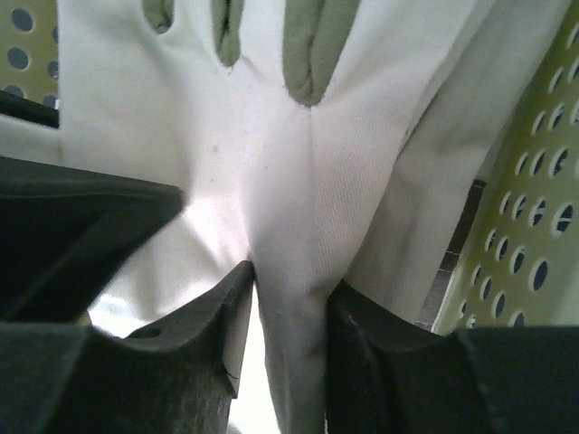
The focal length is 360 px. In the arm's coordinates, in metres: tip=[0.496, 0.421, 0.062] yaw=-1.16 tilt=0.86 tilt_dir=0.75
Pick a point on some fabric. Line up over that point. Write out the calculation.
Fabric: pixel (348, 185)
Going straight down, the gripper lands at: (284, 267)
Gap right in the image ≈ 0.034 m
Gap up in the image ≈ 0.032 m
Image right, in the arm's axes = (cos(yaw), sin(yaw)) = (cos(-1.16), sin(-1.16)) = (0.399, -0.917)
Image up, in the arm's axes = (-sin(yaw), cos(yaw)) = (0.917, 0.399)
Move = gap right × image right + gap up × image up = 0.034 × (0.399, -0.917) + 0.032 × (0.917, 0.399) = (0.043, -0.018) m
Target = tip + move = (0.496, 0.421) + (0.043, -0.018) = (0.539, 0.403) m
Distance to move = √(0.043² + (-0.018)²) = 0.047 m
Lined up already (within 0.02 m)? 0.047 ≥ 0.02, so no
